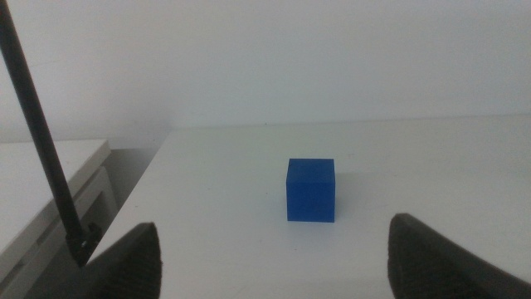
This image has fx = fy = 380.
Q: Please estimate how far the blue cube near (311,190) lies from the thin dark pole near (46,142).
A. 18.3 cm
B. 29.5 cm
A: B
